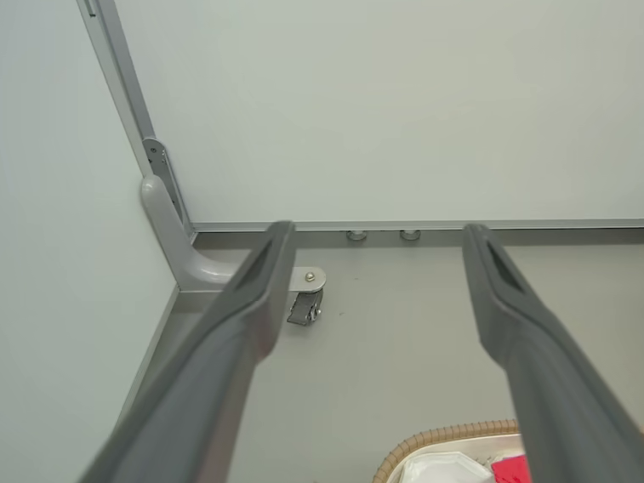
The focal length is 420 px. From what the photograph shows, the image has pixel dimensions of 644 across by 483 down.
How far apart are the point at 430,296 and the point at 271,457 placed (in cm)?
32.6

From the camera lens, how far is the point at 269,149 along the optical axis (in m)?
0.608

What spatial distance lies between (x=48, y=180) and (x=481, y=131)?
51.4 cm

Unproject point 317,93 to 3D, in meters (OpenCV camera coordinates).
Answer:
(-0.005, -0.199, 0.548)

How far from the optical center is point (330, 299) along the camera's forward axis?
679 millimetres

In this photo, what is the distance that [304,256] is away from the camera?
29.71 inches

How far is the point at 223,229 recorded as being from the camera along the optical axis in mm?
718

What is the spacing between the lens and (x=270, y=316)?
0.086 m

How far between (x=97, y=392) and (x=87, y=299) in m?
0.096

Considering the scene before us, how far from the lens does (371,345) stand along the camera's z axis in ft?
2.009

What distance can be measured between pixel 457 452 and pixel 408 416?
0.160 meters

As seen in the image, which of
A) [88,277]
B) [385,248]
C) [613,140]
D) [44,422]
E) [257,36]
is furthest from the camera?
[385,248]

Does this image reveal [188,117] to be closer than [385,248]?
Yes

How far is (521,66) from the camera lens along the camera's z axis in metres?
0.505

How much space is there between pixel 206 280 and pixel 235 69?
28.6cm

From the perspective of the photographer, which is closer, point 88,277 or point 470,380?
point 88,277

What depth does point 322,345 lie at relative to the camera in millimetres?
619

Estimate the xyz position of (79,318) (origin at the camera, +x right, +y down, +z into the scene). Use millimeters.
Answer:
(-221, 70, 406)

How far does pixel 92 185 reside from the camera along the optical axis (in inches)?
16.40

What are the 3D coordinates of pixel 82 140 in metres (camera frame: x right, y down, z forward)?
(-0.221, -0.094, 0.399)

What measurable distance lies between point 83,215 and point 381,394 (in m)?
0.406

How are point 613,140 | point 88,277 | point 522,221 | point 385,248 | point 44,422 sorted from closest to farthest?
point 44,422, point 88,277, point 613,140, point 522,221, point 385,248

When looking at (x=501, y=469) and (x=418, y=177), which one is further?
(x=418, y=177)
